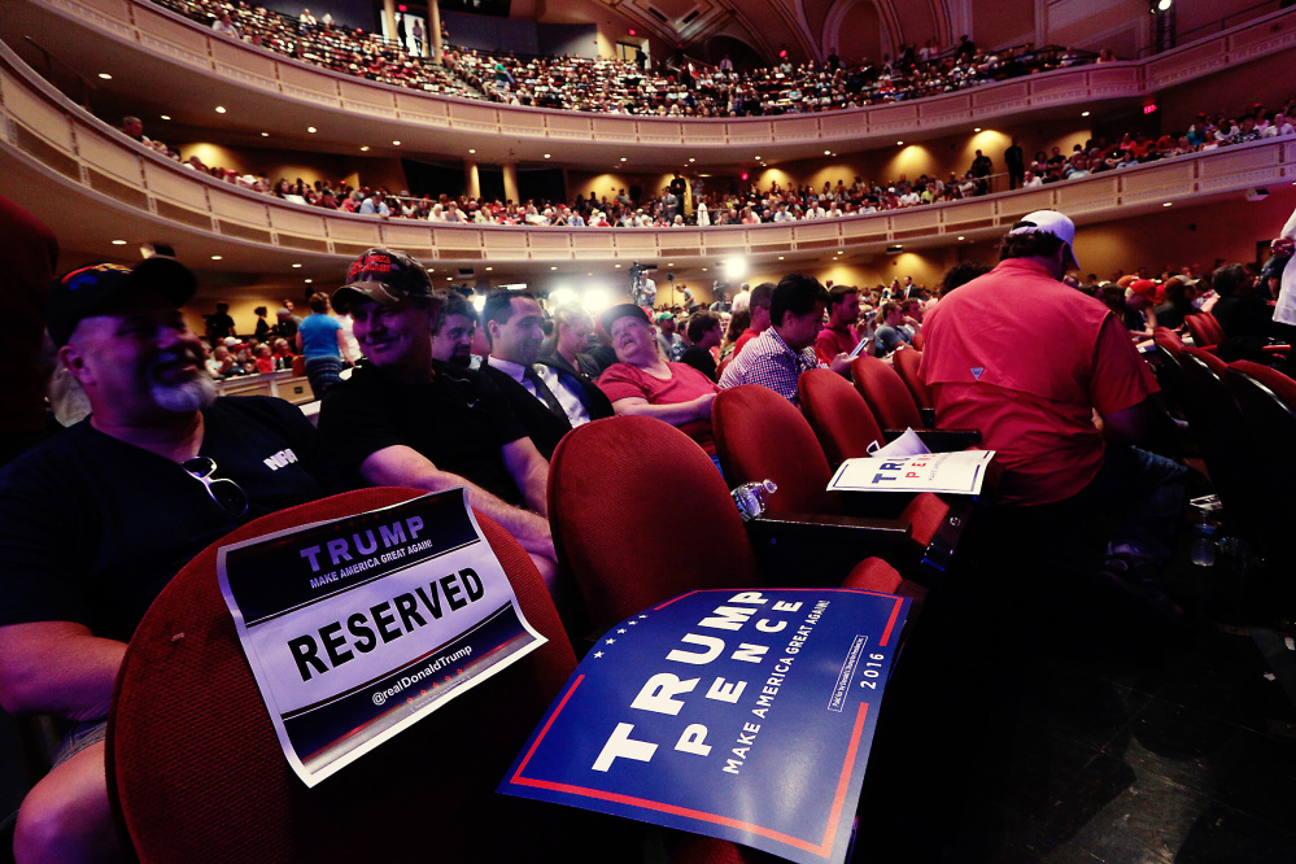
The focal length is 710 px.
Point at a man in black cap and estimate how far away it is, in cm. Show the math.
Location: (428, 410)
Edges: (343, 286), (553, 581)
Span in pixels = sqrt((553 - 343)**2 + (581 - 286)**2) = 362 px
True span ~ 83.4 cm
Distance = focal length * true span / span in pixels = 710 * 83.4 / 362 = 163.6 cm
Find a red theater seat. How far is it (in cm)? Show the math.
Location: (353, 812)
Edges: (112, 727), (587, 816)
Span in pixels = sqrt((587 - 112)**2 + (816 - 727)**2) = 483 px
True span ~ 42.8 cm
Distance = focal length * true span / span in pixels = 710 * 42.8 / 483 = 62.9 cm
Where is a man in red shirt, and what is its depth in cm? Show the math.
Location: (1054, 392)
Edges: (986, 275), (1155, 566)
Span in pixels = sqrt((1155 - 986)**2 + (566 - 275)**2) = 337 px
True span ~ 86.2 cm
Distance = focal length * true span / span in pixels = 710 * 86.2 / 337 = 181.6 cm
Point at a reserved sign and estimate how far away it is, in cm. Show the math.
Location: (370, 624)
Edges: (253, 671), (502, 570)
Span in pixels = sqrt((502 - 253)**2 + (671 - 570)**2) = 269 px
True span ~ 25.8 cm
Distance = focal length * true span / span in pixels = 710 * 25.8 / 269 = 68.1 cm
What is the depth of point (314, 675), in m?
0.636
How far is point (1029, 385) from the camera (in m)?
1.817
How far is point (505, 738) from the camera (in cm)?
75.3
